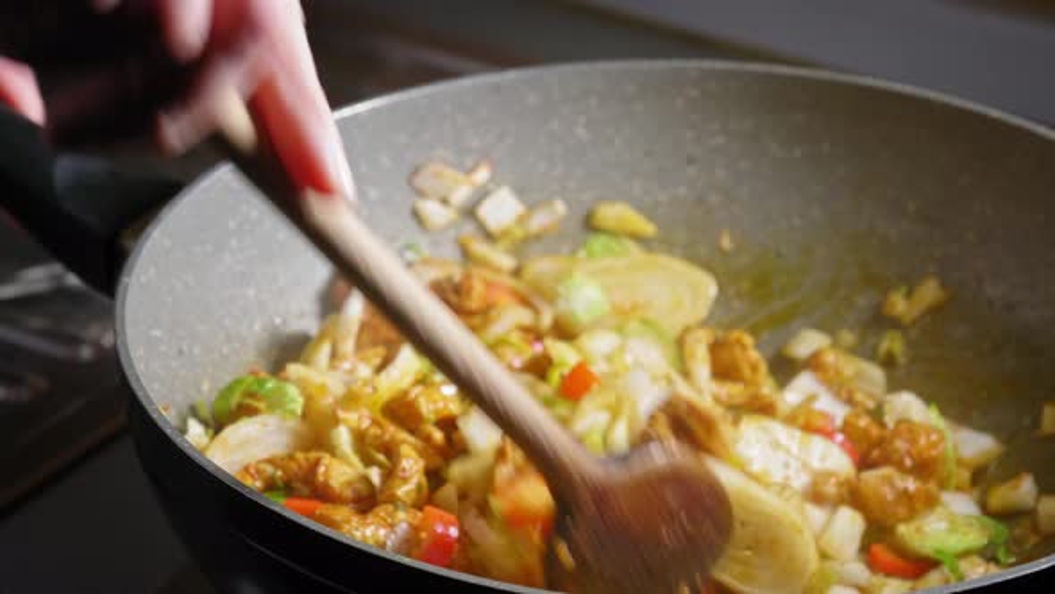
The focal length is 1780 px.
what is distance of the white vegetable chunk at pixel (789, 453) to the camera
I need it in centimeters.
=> 51.8 cm
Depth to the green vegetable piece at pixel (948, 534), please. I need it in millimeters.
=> 496 mm
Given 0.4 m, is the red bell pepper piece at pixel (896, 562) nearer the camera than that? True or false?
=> False
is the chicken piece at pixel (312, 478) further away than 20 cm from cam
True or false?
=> True
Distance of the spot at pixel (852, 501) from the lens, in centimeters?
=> 51.3 cm
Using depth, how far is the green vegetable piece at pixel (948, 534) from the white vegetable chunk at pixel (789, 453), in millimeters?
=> 51 mm
